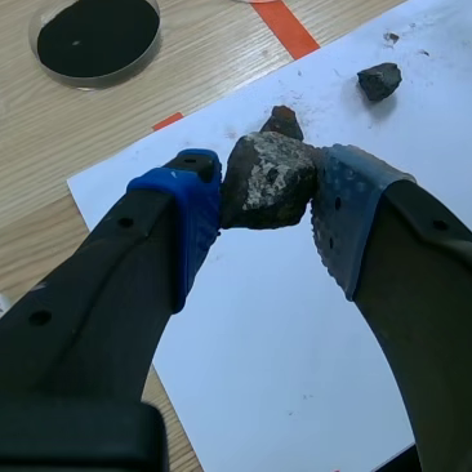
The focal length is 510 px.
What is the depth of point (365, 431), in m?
0.234
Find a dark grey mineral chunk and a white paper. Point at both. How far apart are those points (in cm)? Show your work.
Dark grey mineral chunk: at (268, 179), depth: about 13.9 cm
White paper: at (449, 150), depth: about 29.3 cm
Gap in the image plane: about 12.0 cm
Depth gap = 29.3 - 13.9 = 15.4 cm
Total distance = sqrt(gap in the image plane^2 + depth gap^2) = sqrt(12.0^2 + 15.4^2) = 19.5 cm
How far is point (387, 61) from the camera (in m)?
0.321
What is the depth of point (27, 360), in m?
0.069
